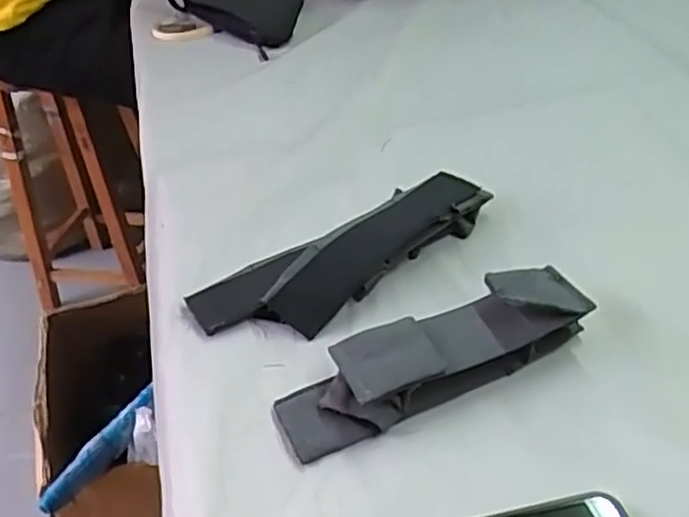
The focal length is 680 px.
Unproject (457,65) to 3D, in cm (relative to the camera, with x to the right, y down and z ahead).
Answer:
(12.5, -21.5, 75.7)

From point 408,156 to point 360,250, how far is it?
0.642ft

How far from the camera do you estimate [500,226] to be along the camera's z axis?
1.729ft

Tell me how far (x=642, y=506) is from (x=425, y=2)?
2.657 ft

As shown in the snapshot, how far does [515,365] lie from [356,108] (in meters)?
0.385

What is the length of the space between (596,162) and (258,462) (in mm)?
450

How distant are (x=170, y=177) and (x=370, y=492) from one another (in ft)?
1.189

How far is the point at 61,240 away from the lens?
1.842 metres

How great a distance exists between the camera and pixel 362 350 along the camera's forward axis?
1.239 feet

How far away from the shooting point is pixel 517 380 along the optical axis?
395 mm

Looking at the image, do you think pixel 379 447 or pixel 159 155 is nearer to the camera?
pixel 379 447

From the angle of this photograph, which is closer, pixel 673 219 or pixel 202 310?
pixel 202 310

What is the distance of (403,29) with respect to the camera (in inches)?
34.47

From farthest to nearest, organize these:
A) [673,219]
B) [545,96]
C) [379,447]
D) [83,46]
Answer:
1. [83,46]
2. [545,96]
3. [673,219]
4. [379,447]

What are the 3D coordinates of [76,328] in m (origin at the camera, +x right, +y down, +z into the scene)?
(-0.481, 0.125, 1.221)

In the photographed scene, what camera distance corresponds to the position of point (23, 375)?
147.4 cm

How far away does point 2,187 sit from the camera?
5.310ft

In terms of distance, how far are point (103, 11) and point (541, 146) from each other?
2.639ft

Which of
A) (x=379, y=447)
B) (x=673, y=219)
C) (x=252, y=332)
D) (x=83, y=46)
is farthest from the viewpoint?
(x=83, y=46)

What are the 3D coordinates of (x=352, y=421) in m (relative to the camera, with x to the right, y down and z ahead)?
(0.004, 0.088, 0.368)

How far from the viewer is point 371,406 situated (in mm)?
365

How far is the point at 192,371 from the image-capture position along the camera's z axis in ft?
1.379
